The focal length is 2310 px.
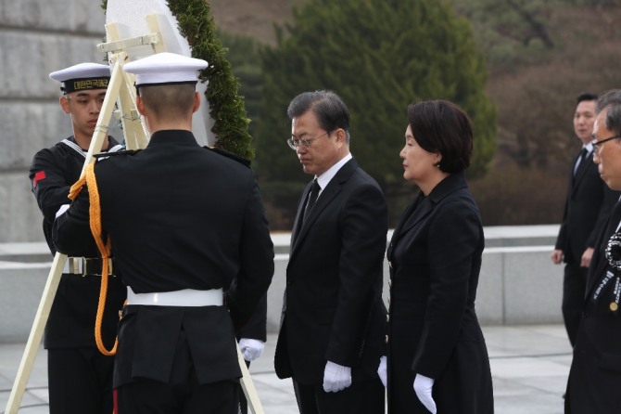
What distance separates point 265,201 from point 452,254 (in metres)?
35.9

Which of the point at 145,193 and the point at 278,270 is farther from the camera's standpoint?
the point at 278,270

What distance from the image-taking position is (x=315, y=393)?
954 centimetres

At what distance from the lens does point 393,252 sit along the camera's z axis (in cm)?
898

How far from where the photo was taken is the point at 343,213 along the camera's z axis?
9.30 m

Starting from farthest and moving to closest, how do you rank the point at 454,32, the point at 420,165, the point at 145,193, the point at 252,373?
the point at 454,32 → the point at 252,373 → the point at 420,165 → the point at 145,193

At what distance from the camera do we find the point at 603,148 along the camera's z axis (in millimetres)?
8328

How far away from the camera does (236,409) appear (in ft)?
24.6

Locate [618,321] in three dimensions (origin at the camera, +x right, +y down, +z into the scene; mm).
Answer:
(1061, 394, 7969)

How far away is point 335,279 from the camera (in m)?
9.41

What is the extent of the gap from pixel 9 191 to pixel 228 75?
623 inches

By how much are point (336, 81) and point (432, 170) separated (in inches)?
1261

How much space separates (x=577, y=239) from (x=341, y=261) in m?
6.39

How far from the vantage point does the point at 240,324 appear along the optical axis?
318 inches

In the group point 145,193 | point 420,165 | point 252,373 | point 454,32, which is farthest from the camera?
point 454,32

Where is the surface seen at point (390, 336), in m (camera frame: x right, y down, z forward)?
(0.31, 0.50, 8.96)

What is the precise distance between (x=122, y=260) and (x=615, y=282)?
1.81 meters

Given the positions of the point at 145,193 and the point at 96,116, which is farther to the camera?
the point at 96,116

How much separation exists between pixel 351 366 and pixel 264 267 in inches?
62.7

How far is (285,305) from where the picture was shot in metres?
9.71

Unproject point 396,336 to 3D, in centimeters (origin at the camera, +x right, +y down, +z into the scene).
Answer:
(33, 50, 887)

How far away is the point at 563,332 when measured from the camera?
1992 cm

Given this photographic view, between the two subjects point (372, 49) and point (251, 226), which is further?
point (372, 49)
